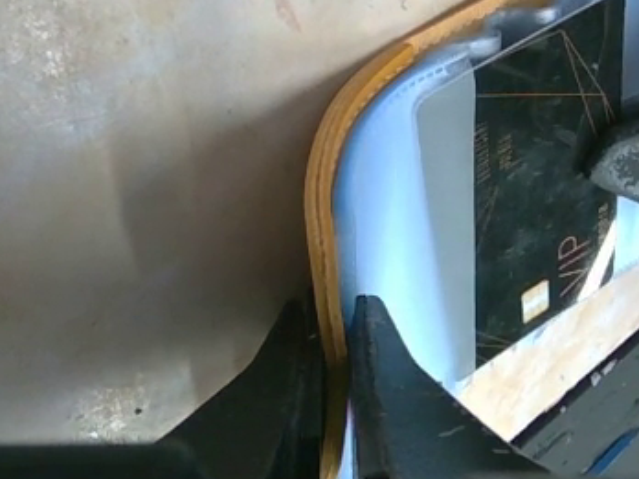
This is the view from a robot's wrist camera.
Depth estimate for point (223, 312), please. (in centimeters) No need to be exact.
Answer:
Roughly 14 cm.
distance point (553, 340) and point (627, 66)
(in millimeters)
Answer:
The distance is about 103 mm.
